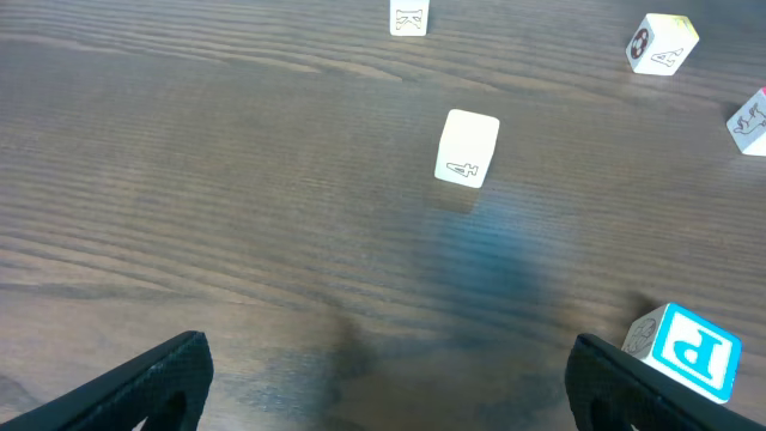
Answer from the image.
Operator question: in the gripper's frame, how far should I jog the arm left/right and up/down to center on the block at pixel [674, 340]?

Right: 11.9 cm, then down: 4.3 cm.

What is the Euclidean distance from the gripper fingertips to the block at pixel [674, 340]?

About 13.5 cm.

